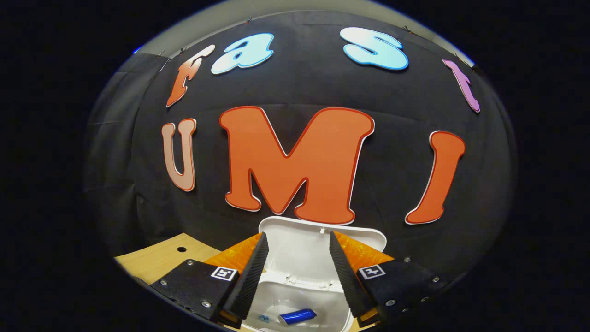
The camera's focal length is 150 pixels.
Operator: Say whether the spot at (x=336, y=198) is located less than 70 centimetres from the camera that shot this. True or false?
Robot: true
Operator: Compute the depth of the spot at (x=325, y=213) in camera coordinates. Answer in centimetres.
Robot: 31.1
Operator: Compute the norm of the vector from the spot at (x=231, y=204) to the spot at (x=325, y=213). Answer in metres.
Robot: 0.256
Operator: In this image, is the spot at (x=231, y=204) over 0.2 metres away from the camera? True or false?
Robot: true
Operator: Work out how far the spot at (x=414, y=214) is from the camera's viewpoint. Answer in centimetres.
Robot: 27.1
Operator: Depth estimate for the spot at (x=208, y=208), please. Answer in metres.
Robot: 0.420
